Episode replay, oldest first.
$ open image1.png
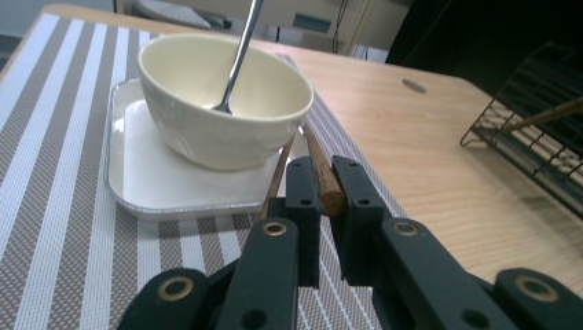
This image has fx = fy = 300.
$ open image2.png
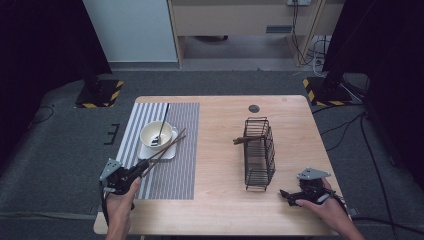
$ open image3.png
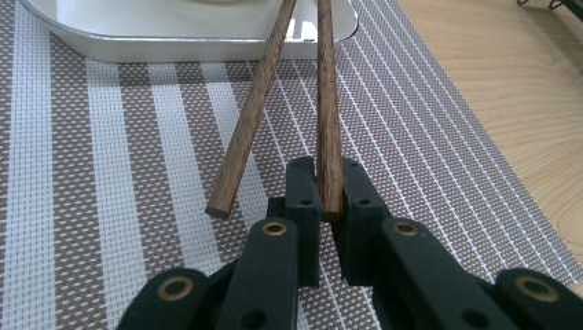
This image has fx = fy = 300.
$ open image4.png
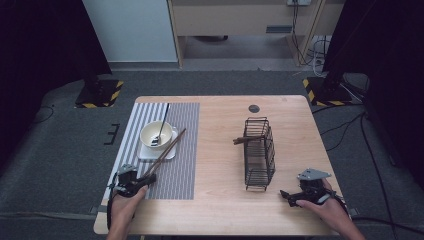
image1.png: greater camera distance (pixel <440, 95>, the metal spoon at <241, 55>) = Pixel <440, 95>.
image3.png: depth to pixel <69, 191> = 96 mm.
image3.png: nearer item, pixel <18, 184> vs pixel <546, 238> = Pixel <18, 184>.
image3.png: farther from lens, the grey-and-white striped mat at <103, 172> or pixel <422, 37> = Pixel <422, 37>.
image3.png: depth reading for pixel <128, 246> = 94 mm.
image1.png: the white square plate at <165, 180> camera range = 202 mm.
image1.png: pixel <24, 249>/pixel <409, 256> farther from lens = Pixel <24, 249>.
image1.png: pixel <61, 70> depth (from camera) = 261 mm.
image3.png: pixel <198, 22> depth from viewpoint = 149 mm.
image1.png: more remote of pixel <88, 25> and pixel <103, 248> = Pixel <88, 25>.
